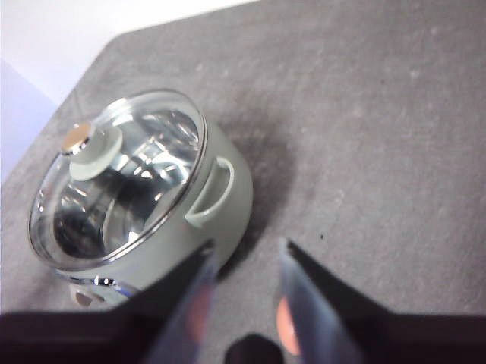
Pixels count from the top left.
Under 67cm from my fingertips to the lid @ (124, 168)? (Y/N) Y
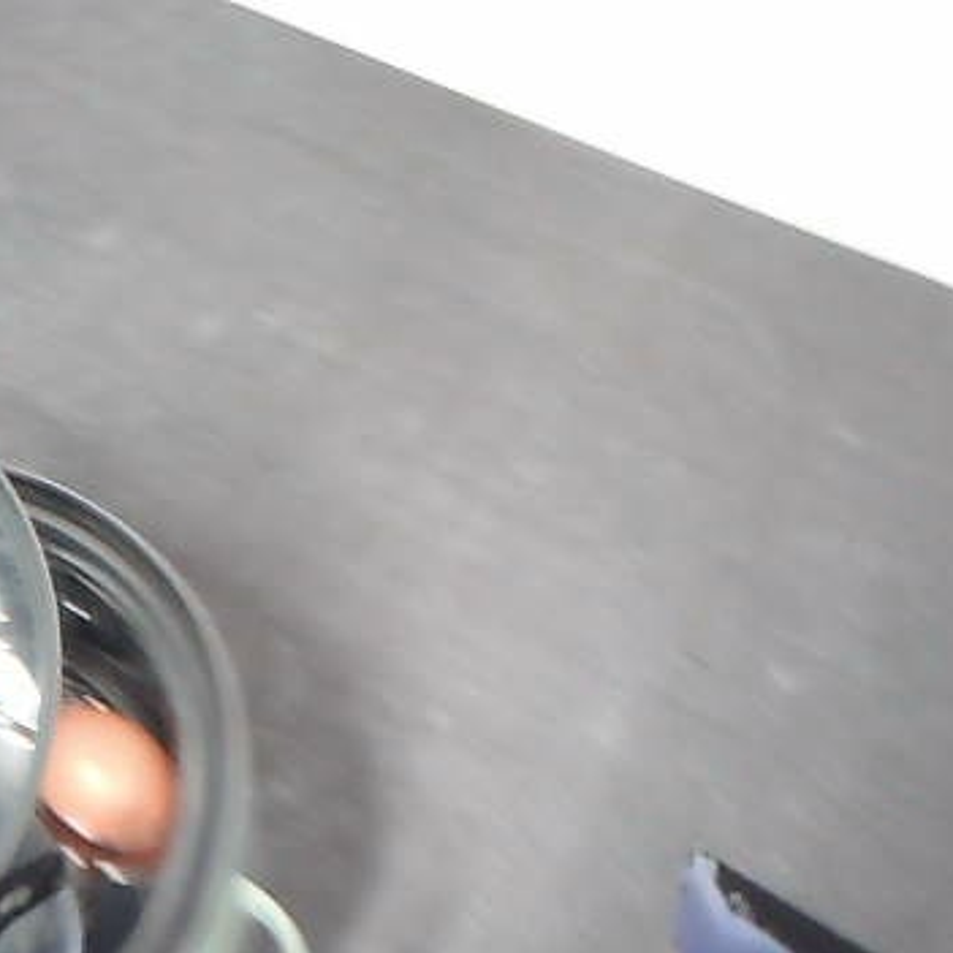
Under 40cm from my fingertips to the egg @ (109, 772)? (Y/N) Y
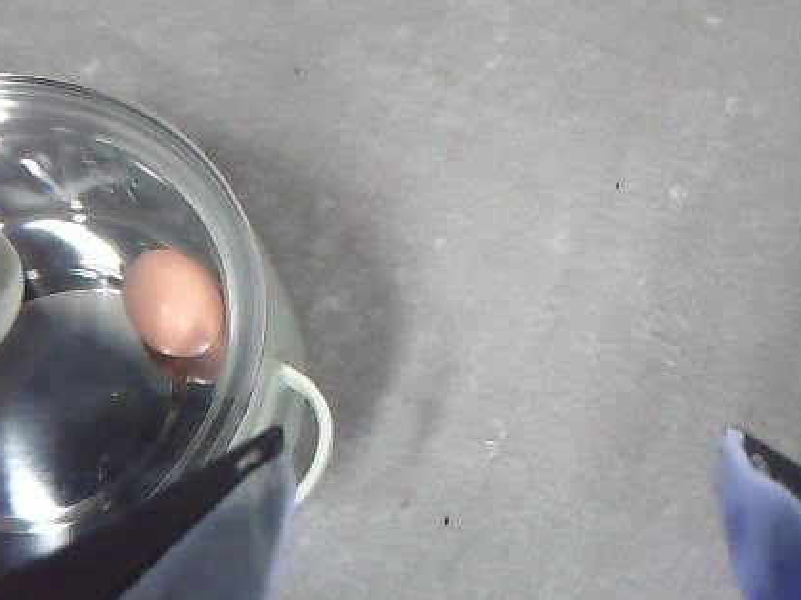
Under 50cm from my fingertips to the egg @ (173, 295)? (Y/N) Y
